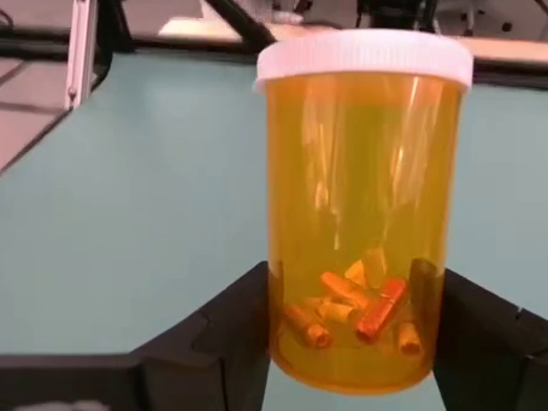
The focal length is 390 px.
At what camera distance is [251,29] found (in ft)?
1.614

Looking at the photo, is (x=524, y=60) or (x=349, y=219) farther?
(x=524, y=60)

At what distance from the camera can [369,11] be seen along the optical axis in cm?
45.9

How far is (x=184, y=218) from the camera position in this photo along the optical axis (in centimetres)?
34.2

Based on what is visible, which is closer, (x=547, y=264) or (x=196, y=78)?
(x=547, y=264)

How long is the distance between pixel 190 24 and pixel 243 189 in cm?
38.2

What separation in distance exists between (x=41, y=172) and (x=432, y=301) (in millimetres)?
406

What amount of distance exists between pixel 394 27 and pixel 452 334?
0.456m

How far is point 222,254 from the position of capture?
0.312 metres

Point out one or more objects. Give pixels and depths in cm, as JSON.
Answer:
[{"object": "orange medicine bottle", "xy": [358, 218], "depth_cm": 7.4}]

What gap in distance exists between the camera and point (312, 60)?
0.068 metres

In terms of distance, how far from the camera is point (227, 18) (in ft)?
1.596

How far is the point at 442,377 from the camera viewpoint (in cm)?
8.3

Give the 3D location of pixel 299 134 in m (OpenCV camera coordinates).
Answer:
(0.005, -0.014, 0.076)

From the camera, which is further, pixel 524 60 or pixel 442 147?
pixel 524 60

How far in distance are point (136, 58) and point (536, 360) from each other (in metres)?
0.598

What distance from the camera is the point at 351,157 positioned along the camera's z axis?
7.3cm

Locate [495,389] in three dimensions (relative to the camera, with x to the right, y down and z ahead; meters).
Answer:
(0.038, 0.031, 0.063)
